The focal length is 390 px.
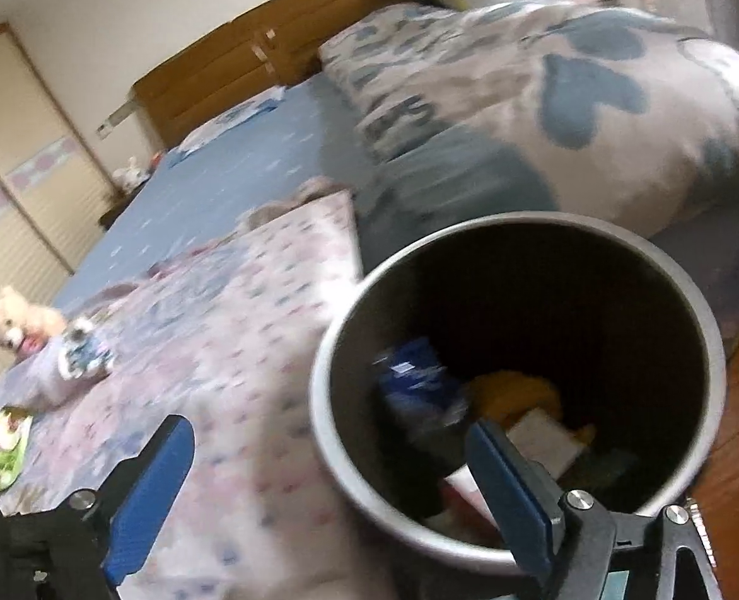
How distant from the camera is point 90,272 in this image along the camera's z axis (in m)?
1.020

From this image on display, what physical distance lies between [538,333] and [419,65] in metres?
0.748

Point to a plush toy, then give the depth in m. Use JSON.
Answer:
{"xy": [19, 323], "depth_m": 0.533}

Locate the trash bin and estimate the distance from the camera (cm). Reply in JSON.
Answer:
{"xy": [331, 449], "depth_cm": 15.6}

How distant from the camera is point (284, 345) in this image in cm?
26.6

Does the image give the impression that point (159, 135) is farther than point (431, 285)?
Yes

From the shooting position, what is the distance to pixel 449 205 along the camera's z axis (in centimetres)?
33.1

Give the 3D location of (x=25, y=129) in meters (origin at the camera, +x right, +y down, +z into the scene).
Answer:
(-2.059, -1.098, 1.500)

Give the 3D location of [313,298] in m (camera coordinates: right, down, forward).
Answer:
(-0.042, -0.001, 0.295)

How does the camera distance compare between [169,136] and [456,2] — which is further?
[169,136]

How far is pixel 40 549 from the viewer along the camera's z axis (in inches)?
1.70

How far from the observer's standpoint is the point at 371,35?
154.6cm

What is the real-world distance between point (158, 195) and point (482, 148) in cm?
141.7

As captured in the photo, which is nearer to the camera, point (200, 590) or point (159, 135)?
point (200, 590)

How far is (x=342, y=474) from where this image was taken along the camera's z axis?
14.5 cm

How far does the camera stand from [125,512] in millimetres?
60

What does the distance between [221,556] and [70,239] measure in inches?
94.37

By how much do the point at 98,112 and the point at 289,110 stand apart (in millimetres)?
1611

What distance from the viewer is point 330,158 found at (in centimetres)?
79.0

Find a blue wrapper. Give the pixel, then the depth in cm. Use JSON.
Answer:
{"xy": [415, 379], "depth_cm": 24.2}

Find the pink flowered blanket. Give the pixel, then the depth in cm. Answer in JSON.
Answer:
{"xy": [224, 360], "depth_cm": 28.0}
